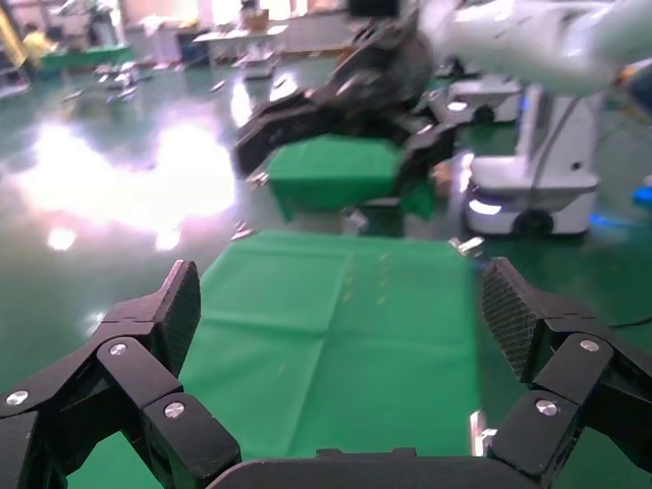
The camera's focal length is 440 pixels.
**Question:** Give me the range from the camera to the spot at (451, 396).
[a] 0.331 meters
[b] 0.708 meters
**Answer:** b

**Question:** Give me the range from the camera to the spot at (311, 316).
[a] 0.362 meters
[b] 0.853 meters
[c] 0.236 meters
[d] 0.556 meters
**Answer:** b

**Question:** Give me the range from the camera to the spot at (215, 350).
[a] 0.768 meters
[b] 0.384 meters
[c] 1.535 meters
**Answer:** a

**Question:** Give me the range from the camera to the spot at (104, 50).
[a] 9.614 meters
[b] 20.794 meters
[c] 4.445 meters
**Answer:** c

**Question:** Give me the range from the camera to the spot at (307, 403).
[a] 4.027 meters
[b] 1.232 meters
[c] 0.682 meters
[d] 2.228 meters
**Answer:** c

